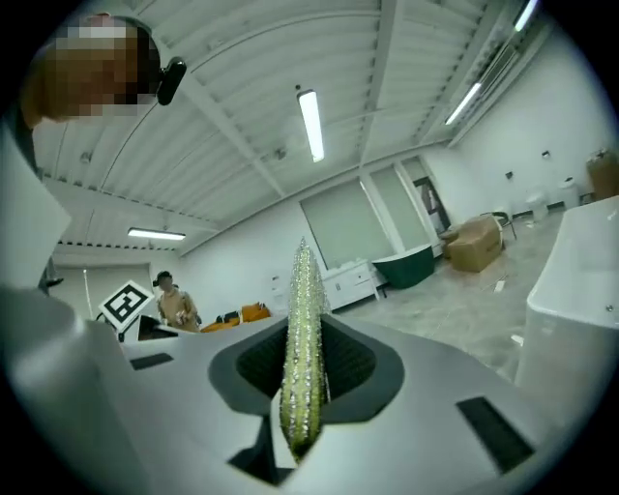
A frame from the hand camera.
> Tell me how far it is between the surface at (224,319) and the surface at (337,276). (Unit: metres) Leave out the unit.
3.05
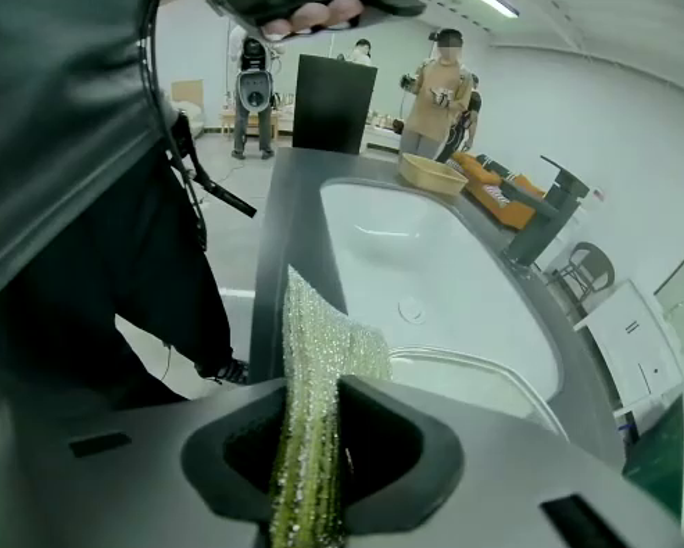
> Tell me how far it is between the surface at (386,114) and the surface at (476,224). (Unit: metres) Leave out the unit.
4.35
